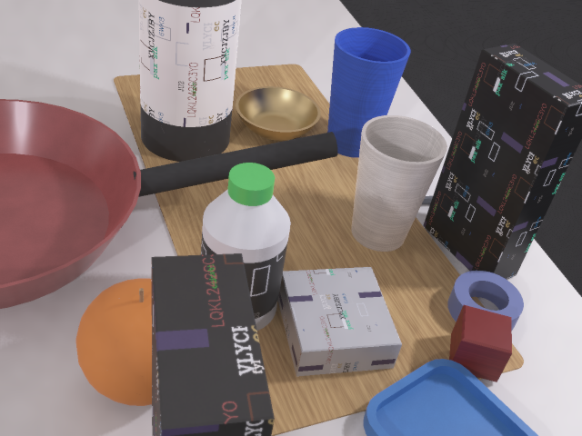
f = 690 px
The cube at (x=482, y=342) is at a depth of 480 mm.
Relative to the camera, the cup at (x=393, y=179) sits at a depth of 534 mm.
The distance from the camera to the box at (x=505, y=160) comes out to 522 mm.
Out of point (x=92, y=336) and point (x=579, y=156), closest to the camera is point (x=92, y=336).
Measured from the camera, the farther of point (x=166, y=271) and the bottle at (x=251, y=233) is the bottle at (x=251, y=233).
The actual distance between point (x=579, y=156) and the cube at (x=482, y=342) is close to 2064 mm.
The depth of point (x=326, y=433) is 452 mm.
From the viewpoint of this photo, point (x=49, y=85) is 730 mm away.
